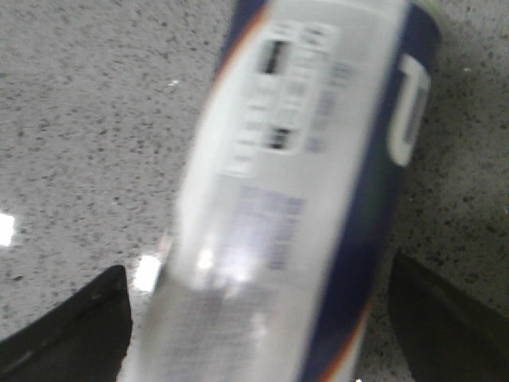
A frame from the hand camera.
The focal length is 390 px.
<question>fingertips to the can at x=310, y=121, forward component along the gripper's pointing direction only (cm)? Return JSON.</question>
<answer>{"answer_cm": 0.8}</answer>
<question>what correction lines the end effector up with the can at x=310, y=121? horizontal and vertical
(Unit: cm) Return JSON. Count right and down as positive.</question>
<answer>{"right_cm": 1.3, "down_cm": -4.9}</answer>
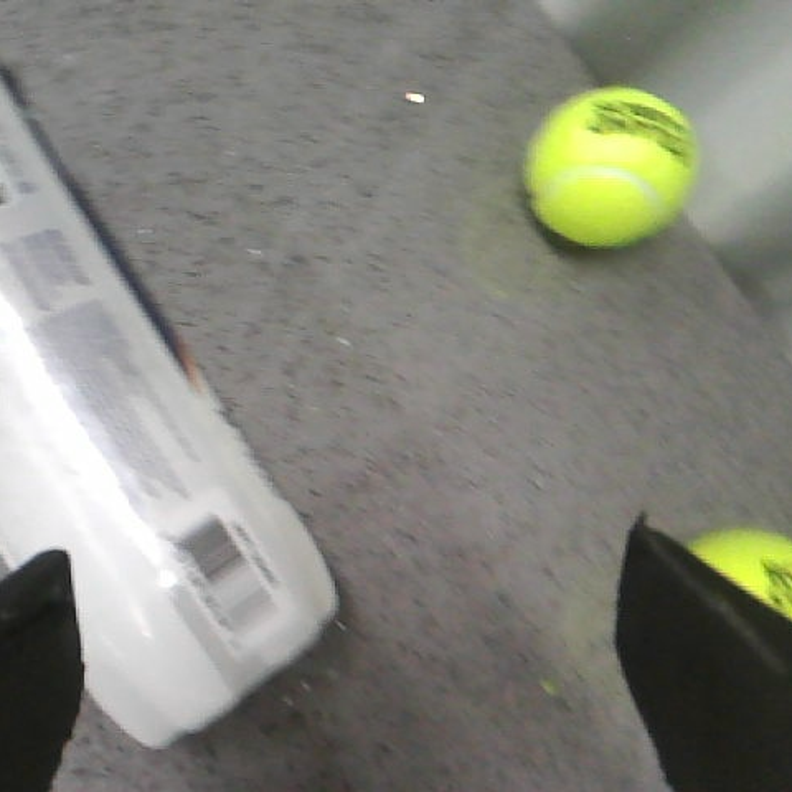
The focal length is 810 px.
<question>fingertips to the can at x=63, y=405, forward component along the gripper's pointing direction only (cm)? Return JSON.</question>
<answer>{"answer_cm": 9.8}</answer>
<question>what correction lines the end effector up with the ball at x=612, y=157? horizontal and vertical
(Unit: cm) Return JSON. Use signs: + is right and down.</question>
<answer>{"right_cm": 10.6, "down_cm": -3.8}</answer>
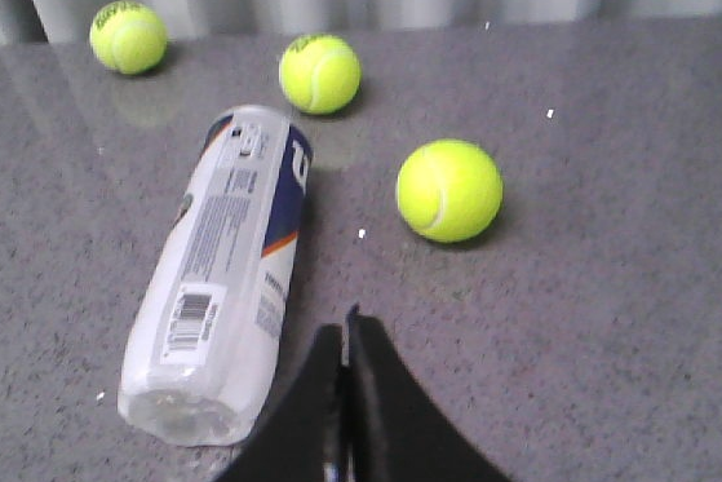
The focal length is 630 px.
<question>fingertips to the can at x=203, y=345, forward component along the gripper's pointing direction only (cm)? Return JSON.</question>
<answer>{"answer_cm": 14.7}</answer>
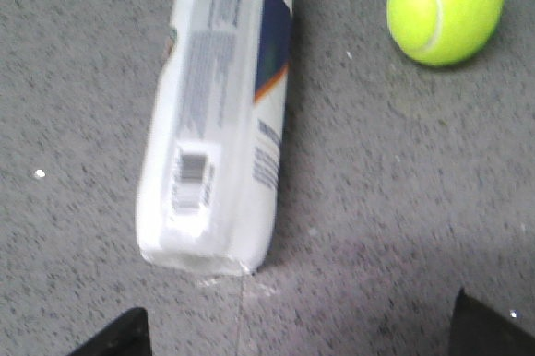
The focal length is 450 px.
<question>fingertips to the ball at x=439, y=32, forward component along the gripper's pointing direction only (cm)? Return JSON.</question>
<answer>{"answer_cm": 18.2}</answer>
